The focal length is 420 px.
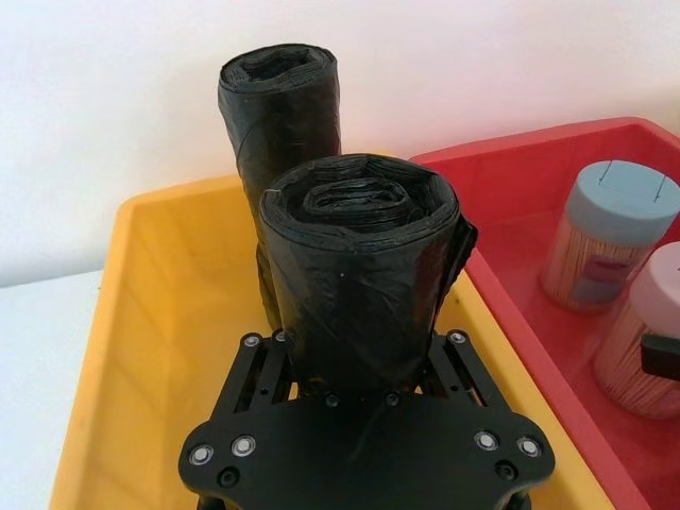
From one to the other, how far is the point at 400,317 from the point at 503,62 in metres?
0.253

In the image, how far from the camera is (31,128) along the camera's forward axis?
0.874 feet

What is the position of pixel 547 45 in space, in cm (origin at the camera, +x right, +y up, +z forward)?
(14.4, 14.5, 28.5)

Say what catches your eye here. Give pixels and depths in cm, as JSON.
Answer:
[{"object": "garbage bag", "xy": [356, 276], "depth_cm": 9.7}]

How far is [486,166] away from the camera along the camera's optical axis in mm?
297

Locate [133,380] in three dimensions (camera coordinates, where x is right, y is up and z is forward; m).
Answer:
(-0.102, -0.062, 0.206)

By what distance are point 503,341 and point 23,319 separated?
1.081 ft

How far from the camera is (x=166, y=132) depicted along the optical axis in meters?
0.284

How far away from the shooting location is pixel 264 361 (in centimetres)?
14.3

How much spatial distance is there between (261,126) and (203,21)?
0.438 ft

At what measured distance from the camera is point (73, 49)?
0.240 metres

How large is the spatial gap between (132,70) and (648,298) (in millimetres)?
302

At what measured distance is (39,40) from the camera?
0.771 ft

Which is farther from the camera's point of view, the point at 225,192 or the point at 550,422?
the point at 225,192

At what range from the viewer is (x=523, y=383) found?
164 mm

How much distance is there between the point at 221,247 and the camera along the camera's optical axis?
1.003 feet

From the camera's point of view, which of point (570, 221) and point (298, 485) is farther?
point (570, 221)

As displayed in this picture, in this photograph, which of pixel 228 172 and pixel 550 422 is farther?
pixel 228 172
